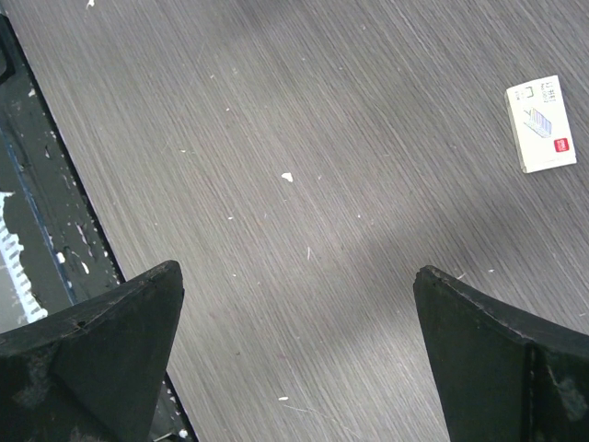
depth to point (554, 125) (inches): 9.9
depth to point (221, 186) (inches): 13.9
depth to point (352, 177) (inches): 12.4
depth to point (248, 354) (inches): 13.5
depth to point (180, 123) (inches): 14.5
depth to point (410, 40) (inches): 11.8
